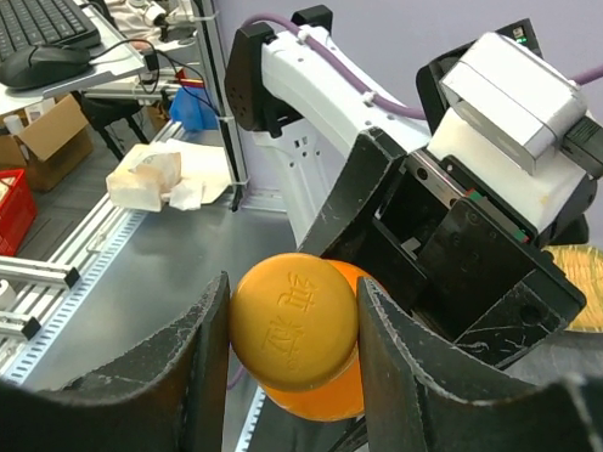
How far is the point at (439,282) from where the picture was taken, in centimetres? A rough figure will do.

21

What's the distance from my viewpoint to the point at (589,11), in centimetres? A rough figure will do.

61

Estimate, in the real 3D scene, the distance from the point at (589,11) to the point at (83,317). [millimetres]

850

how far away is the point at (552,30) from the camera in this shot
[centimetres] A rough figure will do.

63

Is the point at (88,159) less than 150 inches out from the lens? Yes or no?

yes

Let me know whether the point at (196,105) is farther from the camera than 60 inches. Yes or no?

no

